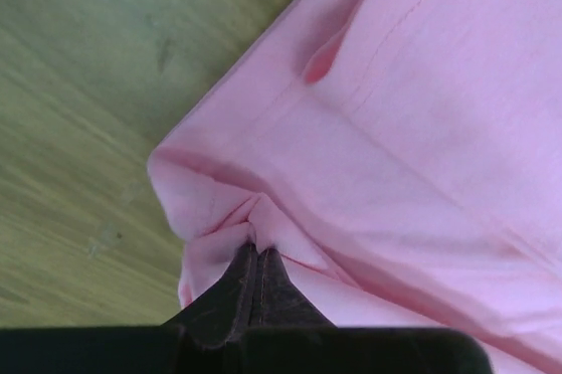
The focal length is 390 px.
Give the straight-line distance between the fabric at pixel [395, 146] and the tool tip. 2.6 inches.
